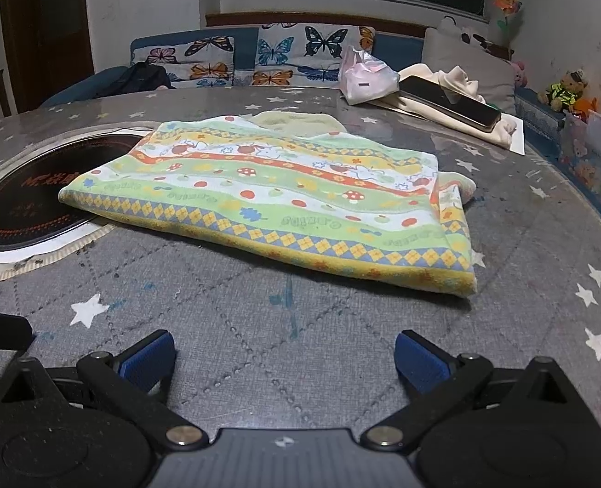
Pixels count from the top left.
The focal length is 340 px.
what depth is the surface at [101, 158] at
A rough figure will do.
About 334 mm
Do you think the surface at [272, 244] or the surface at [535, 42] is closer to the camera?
The surface at [272, 244]
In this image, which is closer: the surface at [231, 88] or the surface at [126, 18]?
The surface at [231, 88]
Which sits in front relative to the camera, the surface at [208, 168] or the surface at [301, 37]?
The surface at [208, 168]
